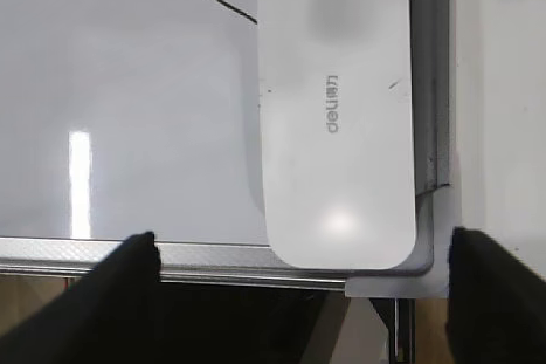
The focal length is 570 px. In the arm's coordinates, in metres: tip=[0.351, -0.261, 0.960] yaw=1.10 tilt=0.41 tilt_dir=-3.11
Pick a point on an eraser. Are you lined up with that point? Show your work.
Eraser: at (334, 107)
Spot straight below the gripper: (350, 192)
Error right in the picture ≈ -0.007 m
Error up in the picture ≈ 0.033 m
Picture right, in the arm's axes = (cos(yaw), sin(yaw)) = (cos(1.10), sin(1.10)) = (0.454, 0.891)
Picture up, in the arm's axes = (-sin(yaw), cos(yaw)) = (-0.891, 0.454)
Move = error right * picture right + error up * picture up = -0.007 * (0.454, 0.891) + 0.033 * (-0.891, 0.454) = (-0.033, 0.009) m
New position = tip + move = (0.351, -0.261) + (-0.033, 0.009) = (0.318, -0.252) m
Distance to move = sqrt((-0.033)^2 + 0.009^2) = 0.034 m
Lined up (within 0.02 m)? 0.034 >= 0.02, so no
